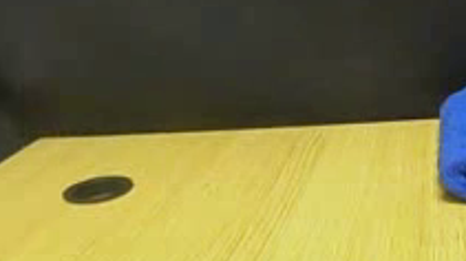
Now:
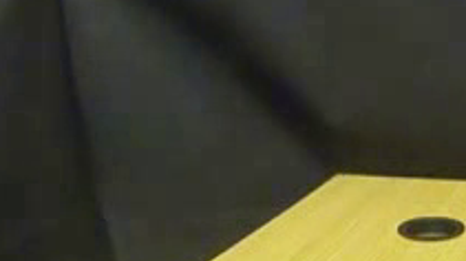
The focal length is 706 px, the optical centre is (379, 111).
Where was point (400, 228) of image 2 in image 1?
[67, 192]
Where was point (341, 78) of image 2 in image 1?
[20, 38]
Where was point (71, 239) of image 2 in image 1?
out of view
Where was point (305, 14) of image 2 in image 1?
out of view
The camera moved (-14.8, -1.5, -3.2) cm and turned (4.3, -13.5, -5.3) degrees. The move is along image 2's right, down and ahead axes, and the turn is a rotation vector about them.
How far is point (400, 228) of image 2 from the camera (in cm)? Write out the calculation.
Same point in image 1: (67, 192)
Lens distortion: too large to triangulate
Depth ≈ 58.7 cm
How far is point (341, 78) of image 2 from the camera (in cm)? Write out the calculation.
Same point in image 1: (20, 38)
Lens distortion: too large to triangulate
Depth ≈ 69.6 cm
